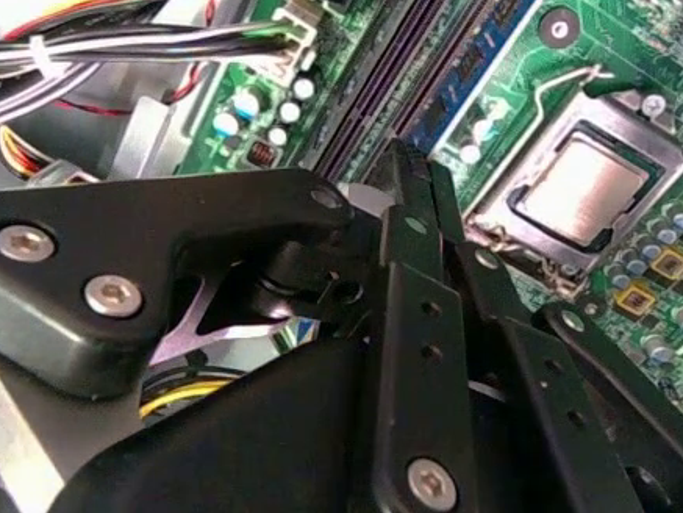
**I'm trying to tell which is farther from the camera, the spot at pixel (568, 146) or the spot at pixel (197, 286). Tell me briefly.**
The spot at pixel (568, 146) is the farther one.

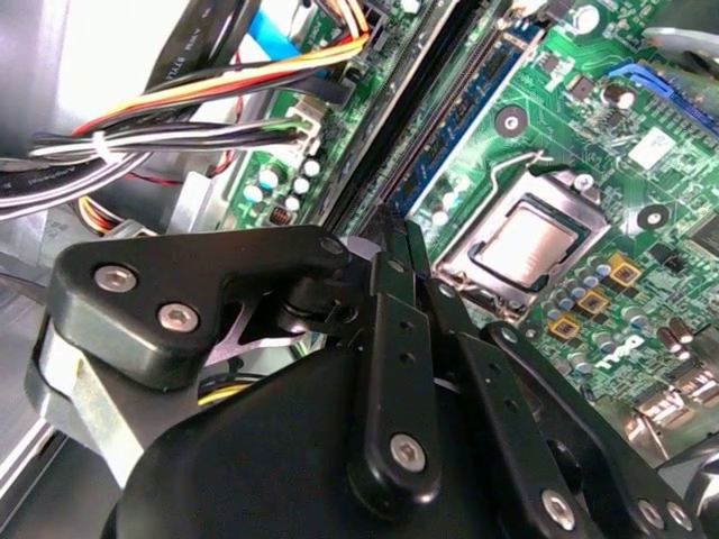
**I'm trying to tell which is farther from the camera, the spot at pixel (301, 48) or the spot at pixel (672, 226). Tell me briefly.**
The spot at pixel (672, 226) is the farther one.

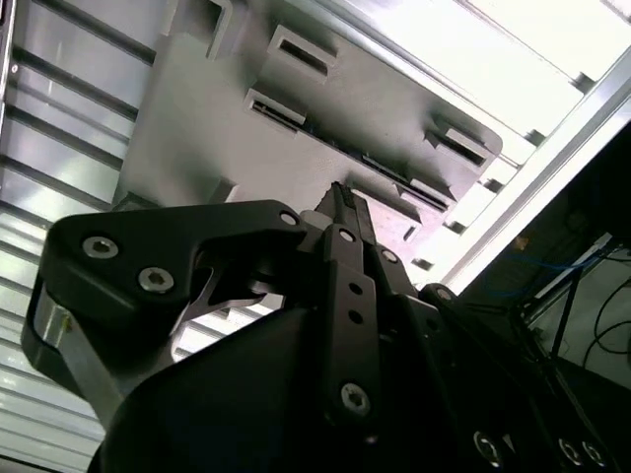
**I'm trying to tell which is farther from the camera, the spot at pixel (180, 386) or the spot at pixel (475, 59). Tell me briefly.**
The spot at pixel (475, 59) is the farther one.

